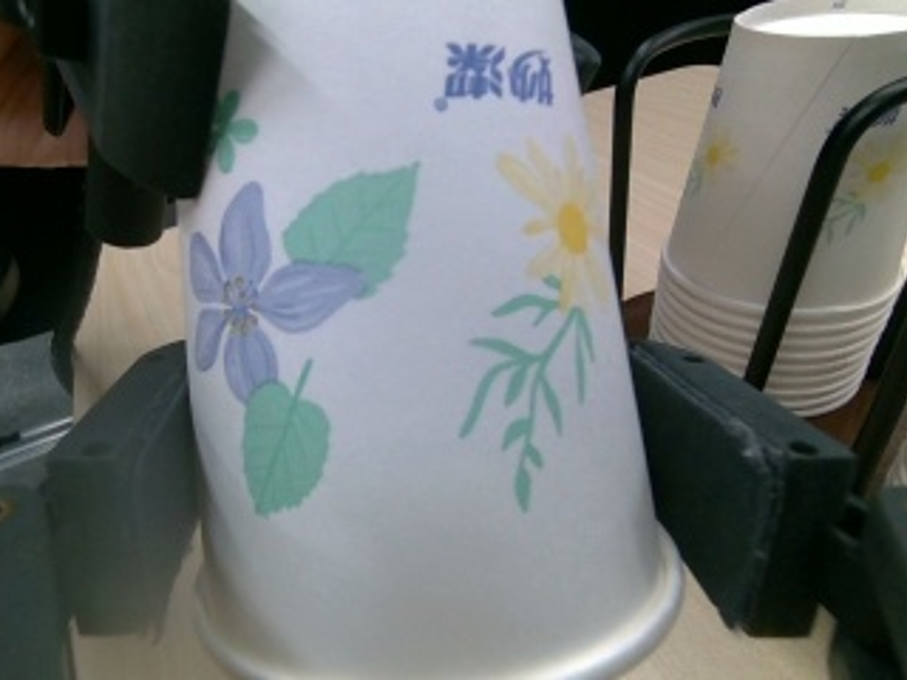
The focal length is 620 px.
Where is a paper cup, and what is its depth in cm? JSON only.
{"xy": [437, 545], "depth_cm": 6.3}
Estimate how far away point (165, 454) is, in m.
0.071
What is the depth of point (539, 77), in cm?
6.5
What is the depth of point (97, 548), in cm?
6.4
